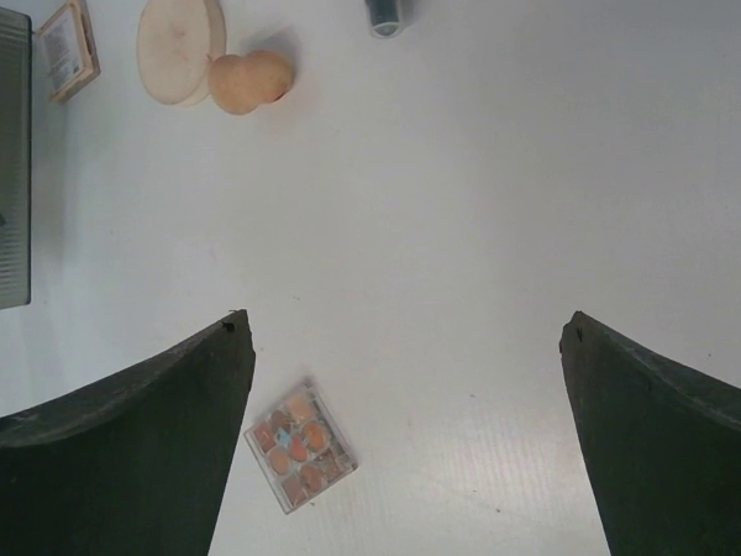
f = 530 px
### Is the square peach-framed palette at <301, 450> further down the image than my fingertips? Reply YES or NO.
YES

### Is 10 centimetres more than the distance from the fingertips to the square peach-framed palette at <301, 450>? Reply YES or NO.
NO

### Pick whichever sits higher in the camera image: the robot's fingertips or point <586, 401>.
the robot's fingertips

